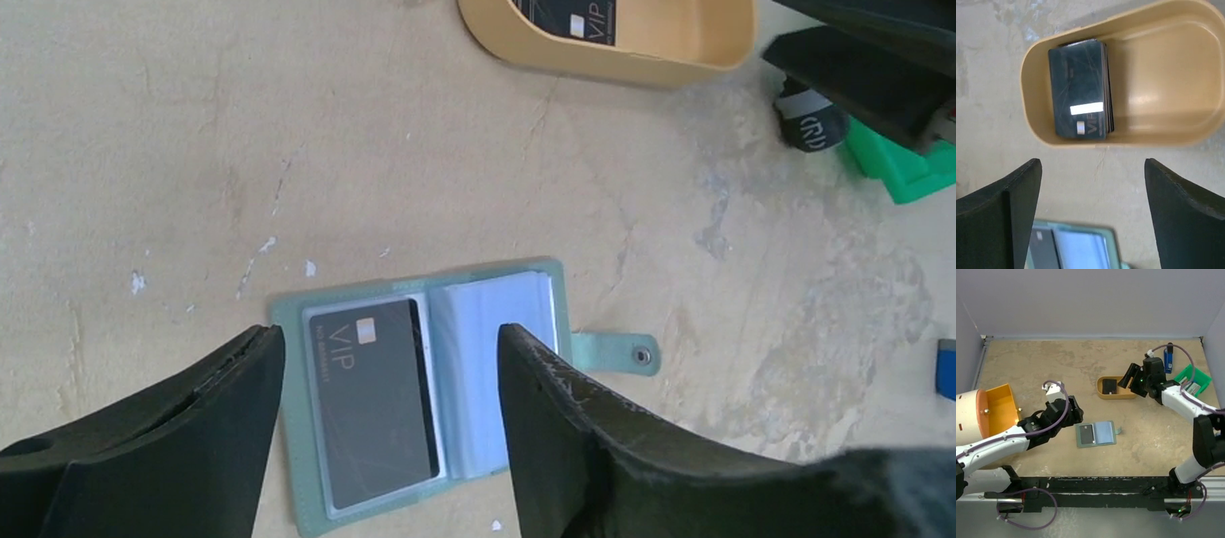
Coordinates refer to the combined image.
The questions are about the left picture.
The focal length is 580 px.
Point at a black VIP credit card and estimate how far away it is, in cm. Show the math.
Position in the image: (371, 404)
Opposite edges: (360, 307), (384, 493)
Apparent size = sqrt((384 - 360)**2 + (493 - 307)**2) = 188 px
Actual size ~ 8.6 cm
Depth = focal length * actual size / apparent size = 580 * 8.6 / 188 = 26.5 cm
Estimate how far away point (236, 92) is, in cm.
25.1
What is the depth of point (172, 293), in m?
0.235
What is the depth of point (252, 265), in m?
0.250
